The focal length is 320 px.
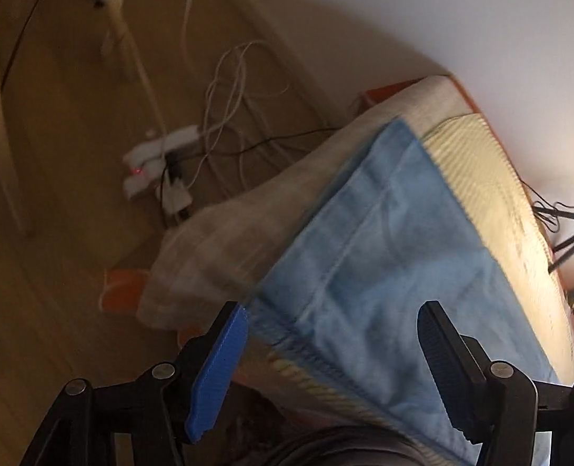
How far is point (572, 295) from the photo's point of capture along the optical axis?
0.587 metres

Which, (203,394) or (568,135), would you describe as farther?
(568,135)

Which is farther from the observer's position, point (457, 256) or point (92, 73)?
point (92, 73)

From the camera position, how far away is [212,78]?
0.647m

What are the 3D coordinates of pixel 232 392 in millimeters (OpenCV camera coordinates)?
(-100, 270, 499)

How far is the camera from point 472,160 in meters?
0.403

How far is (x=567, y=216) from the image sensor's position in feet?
1.689

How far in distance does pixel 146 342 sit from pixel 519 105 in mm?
829

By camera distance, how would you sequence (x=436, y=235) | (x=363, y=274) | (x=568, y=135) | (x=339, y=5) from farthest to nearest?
(x=339, y=5) > (x=568, y=135) > (x=436, y=235) > (x=363, y=274)

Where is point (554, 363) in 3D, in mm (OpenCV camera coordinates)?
(499, 264, 423)

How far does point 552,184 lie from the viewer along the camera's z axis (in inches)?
21.49

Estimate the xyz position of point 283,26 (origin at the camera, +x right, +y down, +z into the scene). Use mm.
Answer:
(-28, -552, 743)

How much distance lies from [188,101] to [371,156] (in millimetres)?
486

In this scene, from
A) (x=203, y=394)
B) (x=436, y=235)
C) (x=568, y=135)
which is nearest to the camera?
(x=203, y=394)

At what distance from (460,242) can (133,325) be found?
462 mm

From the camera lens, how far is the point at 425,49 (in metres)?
0.572

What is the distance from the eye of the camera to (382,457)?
17.4cm

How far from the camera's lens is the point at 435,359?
88 millimetres

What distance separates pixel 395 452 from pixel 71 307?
0.459 m

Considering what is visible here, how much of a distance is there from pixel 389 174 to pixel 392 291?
0.100m

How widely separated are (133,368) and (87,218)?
0.787 feet

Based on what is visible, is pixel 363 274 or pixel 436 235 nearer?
pixel 363 274

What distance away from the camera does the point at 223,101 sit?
2.122 feet
